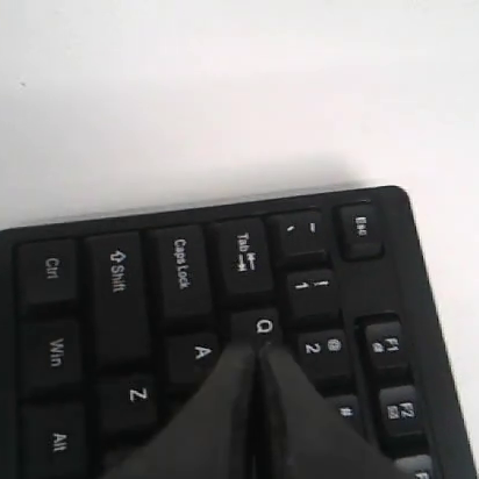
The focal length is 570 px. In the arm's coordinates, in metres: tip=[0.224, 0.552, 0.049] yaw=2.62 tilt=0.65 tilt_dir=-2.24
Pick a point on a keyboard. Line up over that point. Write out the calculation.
Keyboard: at (99, 322)
Spot straight below the gripper: (229, 419)
Offset right in the picture ≈ -0.039 m
Offset up in the picture ≈ 0.026 m
Picture right, in the arm's axes = (cos(yaw), sin(yaw)) = (cos(2.62), sin(2.62)) = (-0.867, 0.498)
Picture up, in the arm's axes = (-sin(yaw), cos(yaw)) = (-0.498, -0.867)
Move = offset right · picture right + offset up · picture up = -0.039 · (-0.867, 0.498) + 0.026 · (-0.498, -0.867) = (0.021, -0.042) m
New position = tip + move = (0.224, 0.552) + (0.021, -0.042) = (0.245, 0.510) m
Distance to move = √(0.021² + (-0.042)²) = 0.047 m
Lined up already (within 0.02 m)? 0.047 ≥ 0.02, so no
